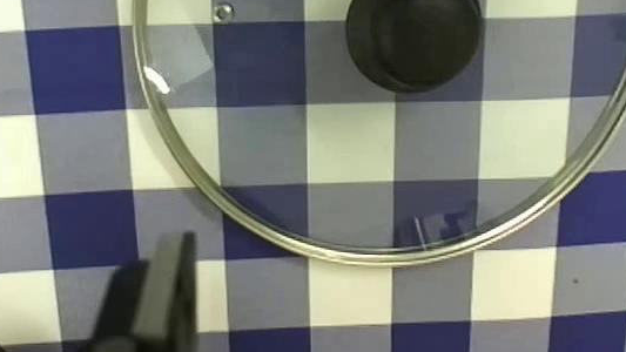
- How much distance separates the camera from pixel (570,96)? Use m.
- 0.431 meters, roughly.
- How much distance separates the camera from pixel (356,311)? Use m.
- 0.455 meters, roughly.
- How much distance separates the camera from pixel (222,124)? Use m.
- 0.416 meters, roughly.
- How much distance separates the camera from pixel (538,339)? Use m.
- 0.472 meters, roughly.
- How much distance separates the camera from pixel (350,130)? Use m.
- 0.424 meters, roughly.
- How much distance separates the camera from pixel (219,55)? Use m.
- 0.405 meters, roughly.
